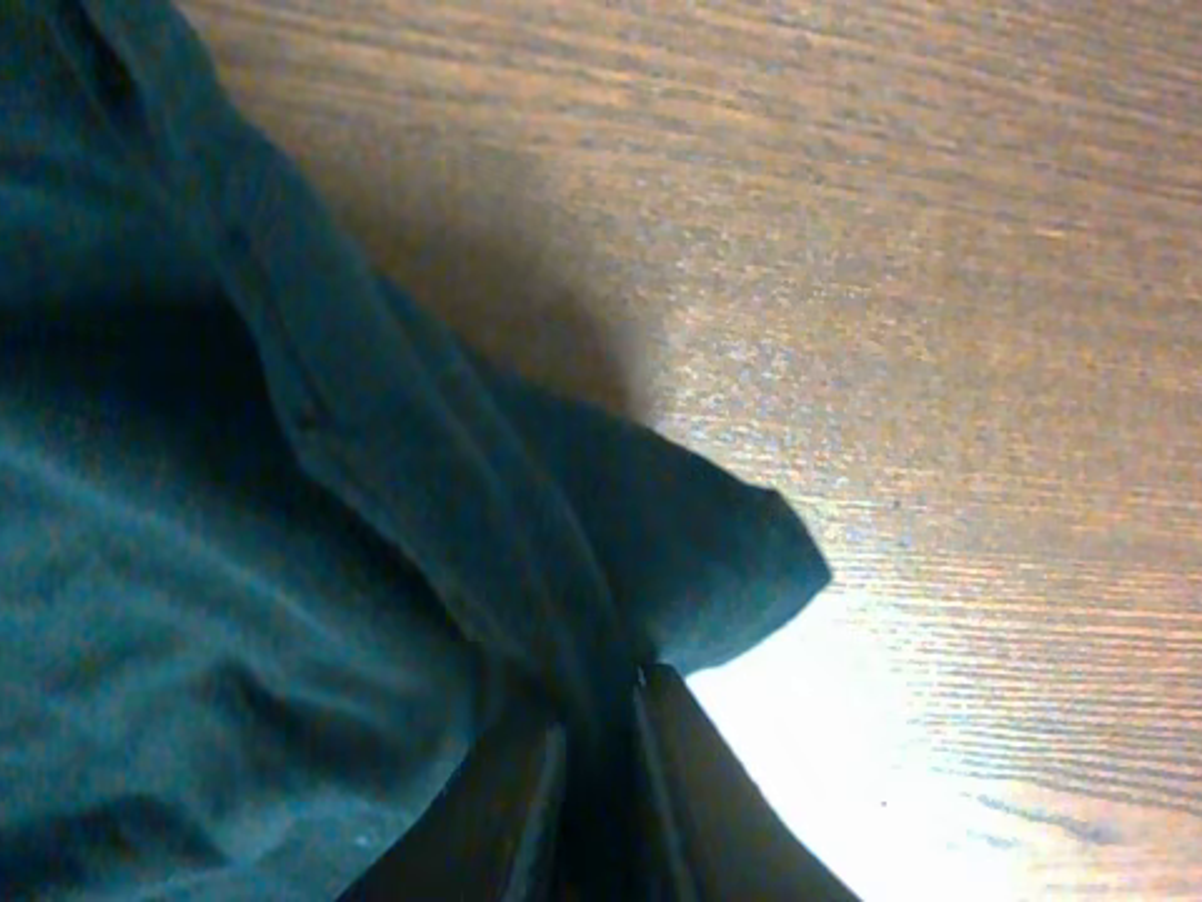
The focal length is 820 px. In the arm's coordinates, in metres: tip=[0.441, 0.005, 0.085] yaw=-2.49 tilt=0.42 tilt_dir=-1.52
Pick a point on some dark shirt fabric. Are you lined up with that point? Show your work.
Dark shirt fabric: at (214, 527)
Spot straight below the gripper: (500, 569)
Offset right in the image ≈ -0.055 m
Offset up in the image ≈ 0.015 m
Image right, in the arm's axes = (cos(yaw), sin(yaw)) = (cos(-2.49), sin(-2.49)) = (-0.795, -0.606)
Image up, in the arm's axes = (-sin(yaw), cos(yaw)) = (0.606, -0.795)
Move = offset right × image right + offset up × image up = -0.055 × (-0.795, -0.606) + 0.015 × (0.606, -0.795) = (0.053, 0.021) m
Target = tip + move = (0.441, 0.005) + (0.053, 0.021) = (0.494, 0.026) m
Distance to move = √(0.053² + 0.021²) = 0.057 m
Lined up (within 0.02 m)? 0.057 ≥ 0.02, so no
